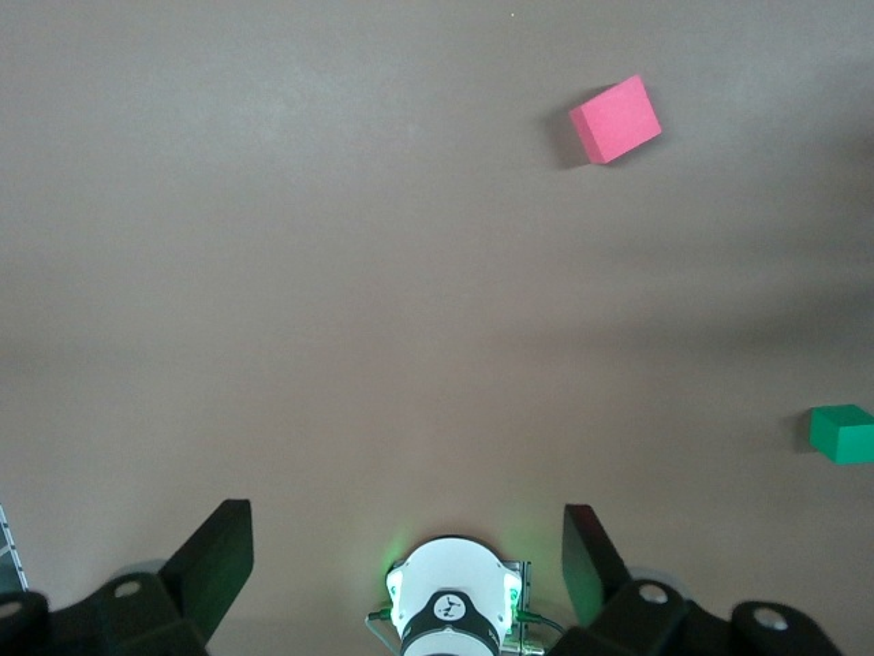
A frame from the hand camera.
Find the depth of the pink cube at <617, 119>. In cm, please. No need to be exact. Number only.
50

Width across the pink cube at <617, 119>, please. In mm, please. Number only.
71

